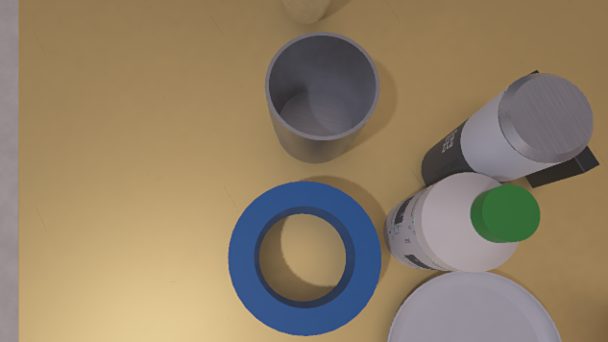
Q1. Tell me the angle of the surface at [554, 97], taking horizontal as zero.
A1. about 0°

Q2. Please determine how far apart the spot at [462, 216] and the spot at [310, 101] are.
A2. about 7.3 inches

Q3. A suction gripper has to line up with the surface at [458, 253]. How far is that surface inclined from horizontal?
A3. about 56°

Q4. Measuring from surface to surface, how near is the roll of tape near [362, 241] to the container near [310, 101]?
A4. about 0.9 inches

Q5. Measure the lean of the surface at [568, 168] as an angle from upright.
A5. about 0°

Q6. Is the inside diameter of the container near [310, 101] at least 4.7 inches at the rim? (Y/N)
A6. N

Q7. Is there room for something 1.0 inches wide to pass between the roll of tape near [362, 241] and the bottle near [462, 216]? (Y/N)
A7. N

